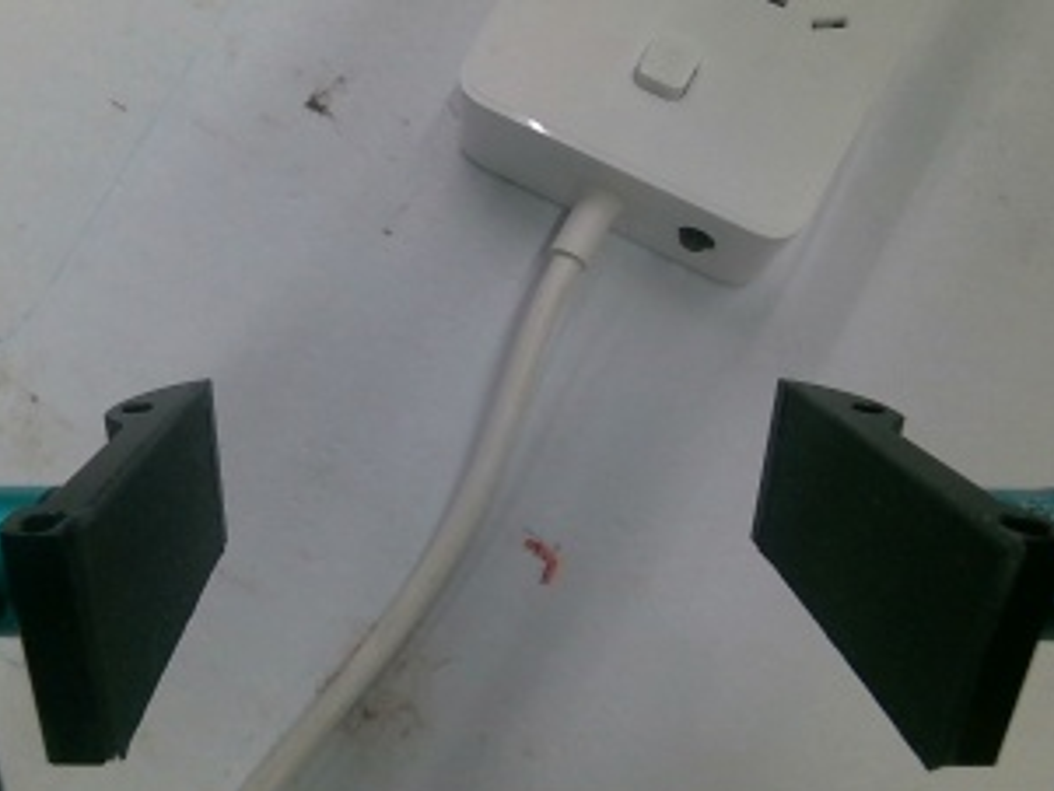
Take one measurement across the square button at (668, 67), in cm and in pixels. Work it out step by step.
Actual span ~ 1.2 cm
Endpoints: (642, 54), (692, 79)
Span in the image = sqrt((692 - 642)**2 + (79 - 54)**2) = 56 px
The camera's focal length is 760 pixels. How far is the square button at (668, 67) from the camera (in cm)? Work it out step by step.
Distance from the camera = focal length * actual span / span in the image = 760 * 1.2 / 56 = 16.3 cm
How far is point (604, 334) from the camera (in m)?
0.191
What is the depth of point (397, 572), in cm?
18.6
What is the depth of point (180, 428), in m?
0.096
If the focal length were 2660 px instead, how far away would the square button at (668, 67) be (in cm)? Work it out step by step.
Distance from the camera = focal length * actual span / span in the image = 2660 * 1.2 / 56 = 57.0 cm
